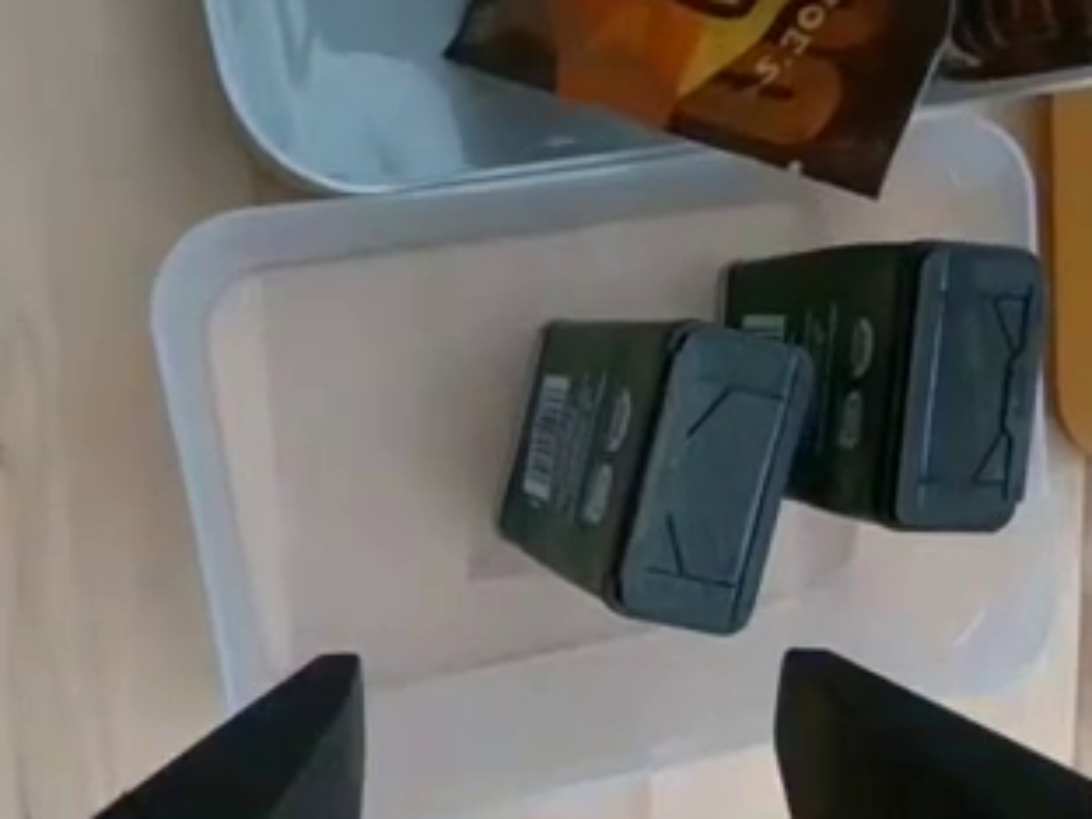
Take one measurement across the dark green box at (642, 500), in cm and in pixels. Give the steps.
Real size ≈ 5.5 cm
Endpoints: (616, 609), (686, 324)
Size in pixels = √((686 - 616)² + (609 - 324)²) = 293 px
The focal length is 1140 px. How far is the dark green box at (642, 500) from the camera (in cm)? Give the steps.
Depth = focal length · real size / size in pixels = 1140 · 5.5 / 293 = 21.4 cm
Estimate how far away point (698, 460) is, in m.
0.21
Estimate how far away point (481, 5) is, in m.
0.26
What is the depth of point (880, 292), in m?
0.23
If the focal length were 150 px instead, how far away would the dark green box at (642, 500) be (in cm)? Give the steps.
Depth = focal length · real size / size in pixels = 150 · 5.5 / 293 = 2.8 cm
